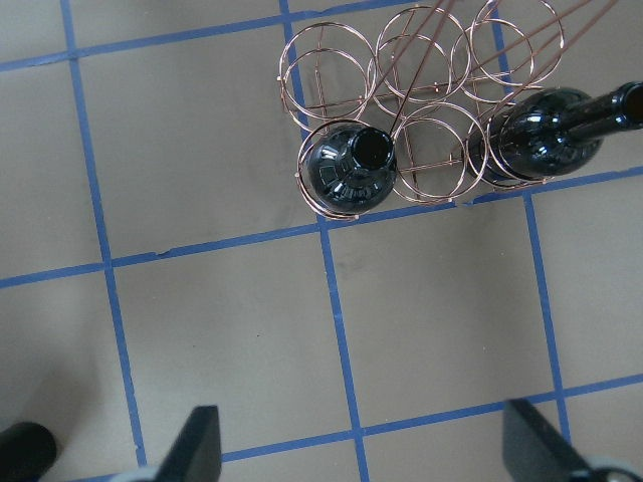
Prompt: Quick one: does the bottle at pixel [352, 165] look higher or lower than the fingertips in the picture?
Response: higher

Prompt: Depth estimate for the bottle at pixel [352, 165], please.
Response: 0.280 meters

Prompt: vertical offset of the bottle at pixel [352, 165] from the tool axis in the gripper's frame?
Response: 0.093 meters up

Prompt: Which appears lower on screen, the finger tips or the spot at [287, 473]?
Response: the spot at [287, 473]

